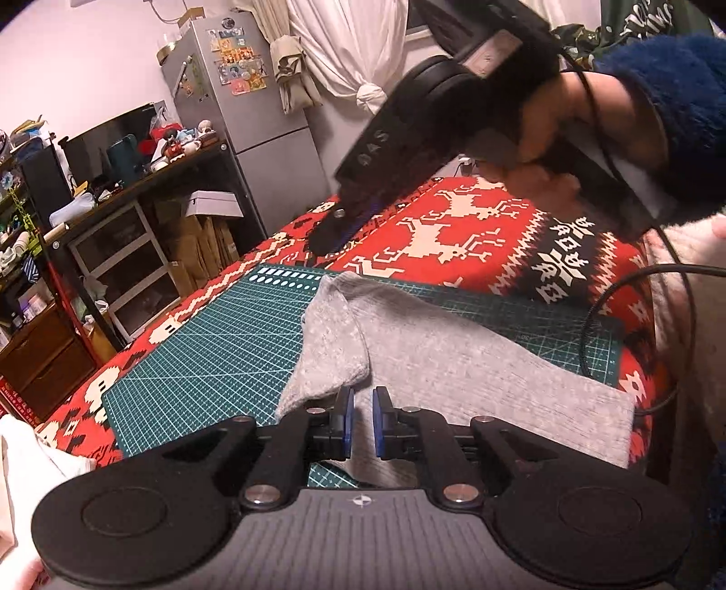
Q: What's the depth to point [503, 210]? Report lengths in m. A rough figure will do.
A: About 0.41 m.
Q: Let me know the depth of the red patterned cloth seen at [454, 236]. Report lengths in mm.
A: About 384 mm.
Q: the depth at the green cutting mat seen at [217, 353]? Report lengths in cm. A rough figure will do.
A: About 32 cm.
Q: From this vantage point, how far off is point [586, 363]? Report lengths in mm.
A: About 190 mm.
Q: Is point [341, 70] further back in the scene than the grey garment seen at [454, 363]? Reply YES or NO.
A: YES.
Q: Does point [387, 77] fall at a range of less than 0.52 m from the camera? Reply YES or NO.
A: NO.
